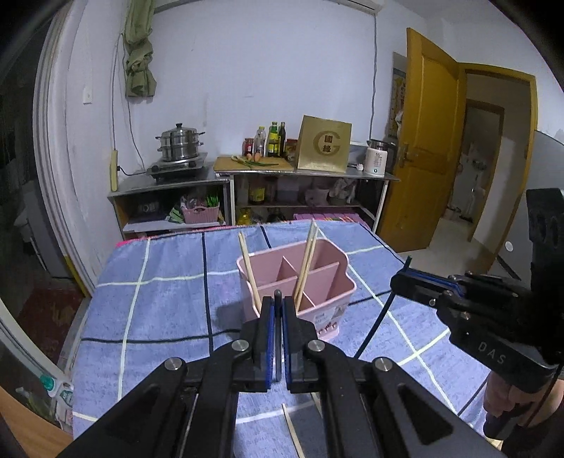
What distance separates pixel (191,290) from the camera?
about 404 millimetres

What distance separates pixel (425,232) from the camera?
about 1778 millimetres

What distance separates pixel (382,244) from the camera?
about 591 millimetres

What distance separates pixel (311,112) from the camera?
about 1360 millimetres

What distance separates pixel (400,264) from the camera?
about 512 millimetres

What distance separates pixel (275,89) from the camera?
about 1228 millimetres

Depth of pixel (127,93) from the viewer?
about 888 millimetres

